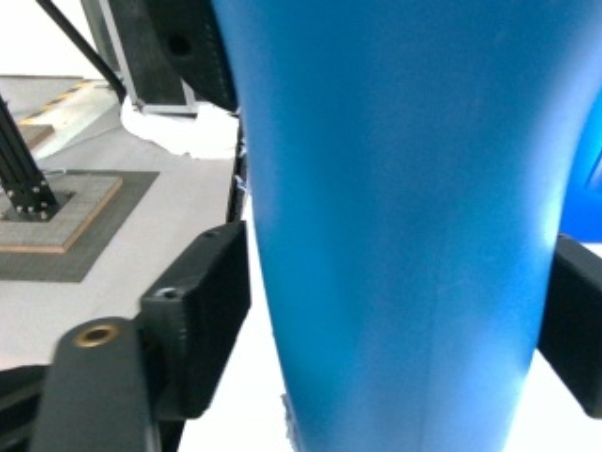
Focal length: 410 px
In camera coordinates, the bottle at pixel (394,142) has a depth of 4.5 centimeters.
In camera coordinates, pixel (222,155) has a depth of 168.6 centimeters.
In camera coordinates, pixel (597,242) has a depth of 27.0 centimeters.
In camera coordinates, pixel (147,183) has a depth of 157.6 centimeters.
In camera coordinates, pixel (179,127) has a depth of 177.0 centimeters.
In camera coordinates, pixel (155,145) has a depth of 181.0 centimeters.
